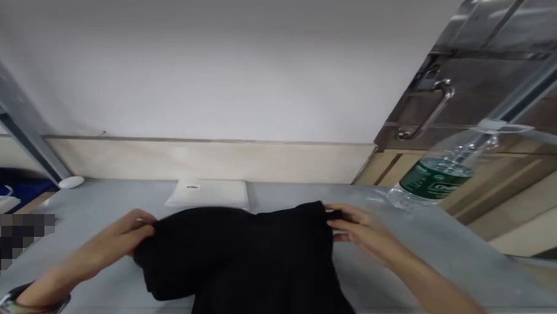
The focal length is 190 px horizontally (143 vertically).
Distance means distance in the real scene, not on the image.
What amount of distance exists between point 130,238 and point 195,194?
0.870 feet

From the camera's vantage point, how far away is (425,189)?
55.7 cm

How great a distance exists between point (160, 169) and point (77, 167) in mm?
245

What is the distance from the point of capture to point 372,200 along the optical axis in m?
0.644

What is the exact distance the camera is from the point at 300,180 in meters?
0.667

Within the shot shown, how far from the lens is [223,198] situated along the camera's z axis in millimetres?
500

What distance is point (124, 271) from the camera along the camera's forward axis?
273mm

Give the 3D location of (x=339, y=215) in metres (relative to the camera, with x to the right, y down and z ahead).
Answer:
(0.114, 0.152, 0.402)

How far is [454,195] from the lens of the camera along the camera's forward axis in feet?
3.634

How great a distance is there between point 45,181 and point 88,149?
0.216m

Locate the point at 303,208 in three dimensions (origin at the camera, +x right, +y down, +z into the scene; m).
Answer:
(0.047, 0.139, 0.408)

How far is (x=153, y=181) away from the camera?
545 mm

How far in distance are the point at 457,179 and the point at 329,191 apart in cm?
28.3

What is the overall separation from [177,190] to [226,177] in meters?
0.157

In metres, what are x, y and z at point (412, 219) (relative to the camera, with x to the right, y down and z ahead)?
(0.373, 0.240, 0.639)

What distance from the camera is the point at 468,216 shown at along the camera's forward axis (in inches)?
48.24

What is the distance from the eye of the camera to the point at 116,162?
49.0 centimetres
